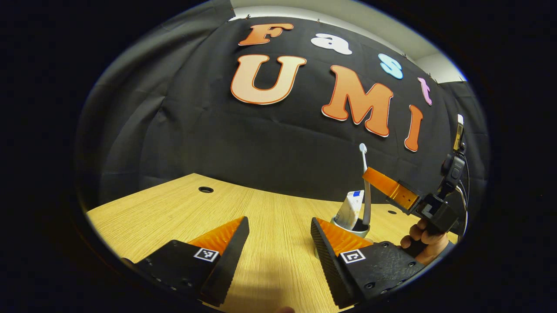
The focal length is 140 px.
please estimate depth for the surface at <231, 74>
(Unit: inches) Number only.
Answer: 21.0
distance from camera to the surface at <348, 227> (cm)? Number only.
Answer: 20.8
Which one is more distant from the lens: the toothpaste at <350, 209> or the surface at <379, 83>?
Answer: surface at <379, 83>
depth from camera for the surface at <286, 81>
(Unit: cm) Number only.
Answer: 52.1
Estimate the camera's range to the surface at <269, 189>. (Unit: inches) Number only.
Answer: 24.7
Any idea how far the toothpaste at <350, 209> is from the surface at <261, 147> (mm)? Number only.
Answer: 461
